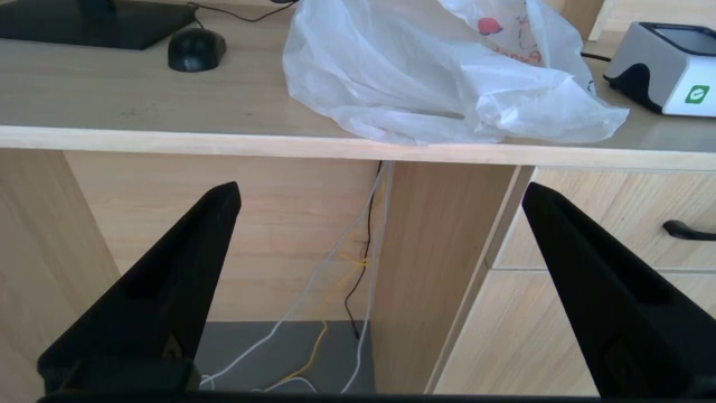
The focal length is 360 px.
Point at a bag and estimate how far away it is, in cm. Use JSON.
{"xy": [435, 67], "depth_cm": 23.7}
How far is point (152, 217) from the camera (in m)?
0.906
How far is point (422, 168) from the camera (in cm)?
64.8
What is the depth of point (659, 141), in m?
0.322
